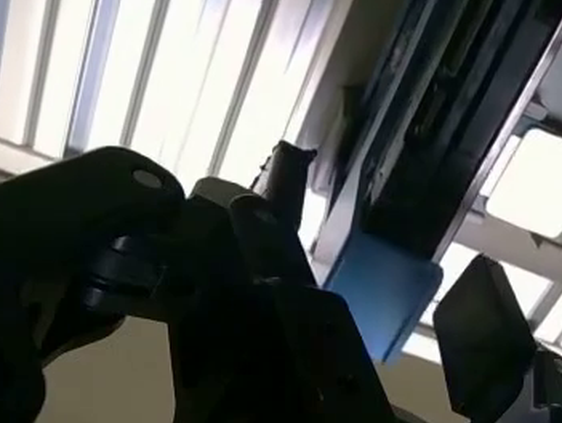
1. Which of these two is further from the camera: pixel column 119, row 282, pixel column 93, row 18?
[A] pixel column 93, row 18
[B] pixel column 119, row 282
A
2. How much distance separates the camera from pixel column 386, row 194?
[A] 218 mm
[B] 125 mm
B
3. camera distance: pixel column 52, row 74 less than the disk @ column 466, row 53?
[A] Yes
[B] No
B
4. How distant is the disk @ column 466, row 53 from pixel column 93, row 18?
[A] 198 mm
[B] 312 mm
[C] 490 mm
A
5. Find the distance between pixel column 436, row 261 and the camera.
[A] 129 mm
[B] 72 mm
A
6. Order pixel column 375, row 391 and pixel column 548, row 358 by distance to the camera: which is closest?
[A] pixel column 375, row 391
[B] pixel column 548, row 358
A
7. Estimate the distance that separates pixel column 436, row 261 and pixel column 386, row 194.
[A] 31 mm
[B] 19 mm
B
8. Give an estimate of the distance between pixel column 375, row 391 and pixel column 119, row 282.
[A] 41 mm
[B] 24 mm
A
